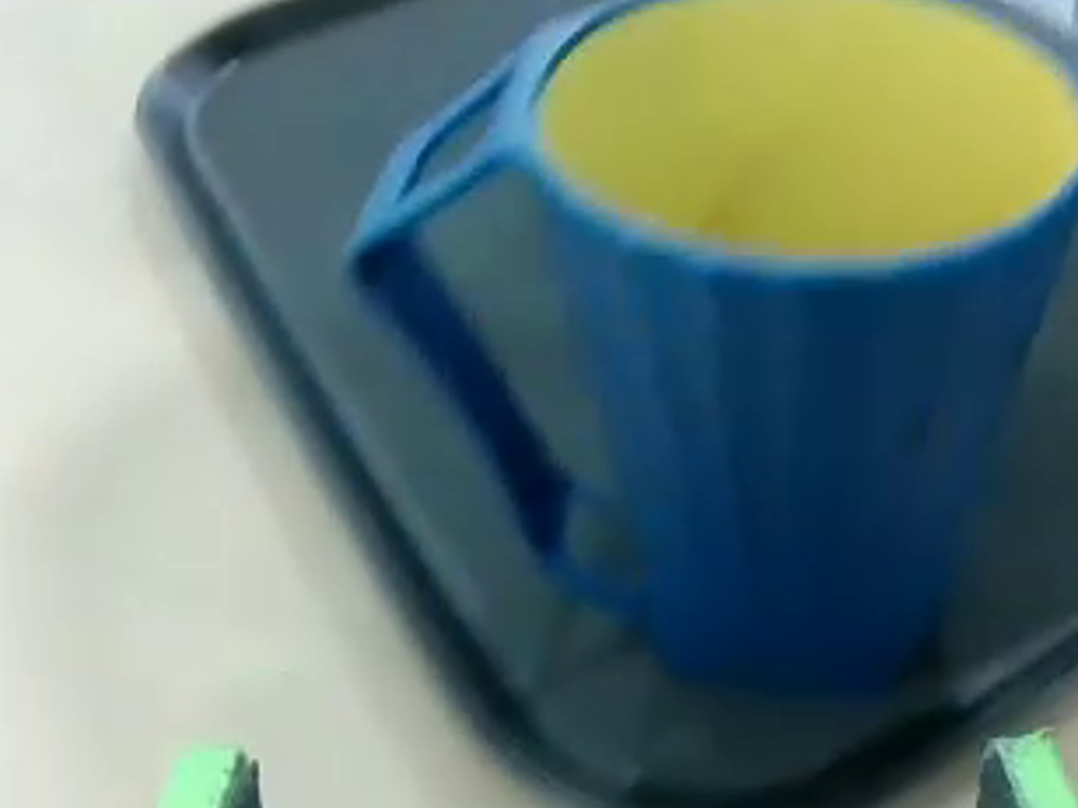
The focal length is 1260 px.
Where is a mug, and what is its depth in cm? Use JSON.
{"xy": [771, 348], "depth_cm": 15.5}
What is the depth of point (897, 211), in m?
0.199
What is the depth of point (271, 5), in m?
0.408
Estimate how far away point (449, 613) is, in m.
0.255
